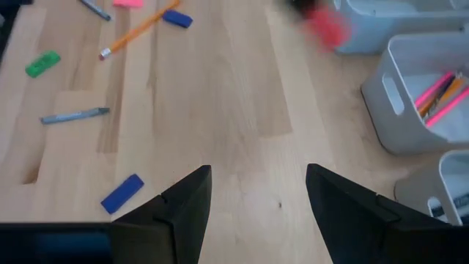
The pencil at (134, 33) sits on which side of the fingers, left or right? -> left
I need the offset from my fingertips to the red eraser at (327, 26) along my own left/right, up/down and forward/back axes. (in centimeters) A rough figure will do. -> right by 6 / up by 7 / forward by 10
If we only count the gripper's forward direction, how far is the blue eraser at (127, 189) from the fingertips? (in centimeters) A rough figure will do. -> 15
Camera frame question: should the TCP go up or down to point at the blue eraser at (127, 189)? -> down
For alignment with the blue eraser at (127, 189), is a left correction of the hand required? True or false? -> True.
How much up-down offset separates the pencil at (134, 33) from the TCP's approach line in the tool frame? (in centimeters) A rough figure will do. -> up by 7
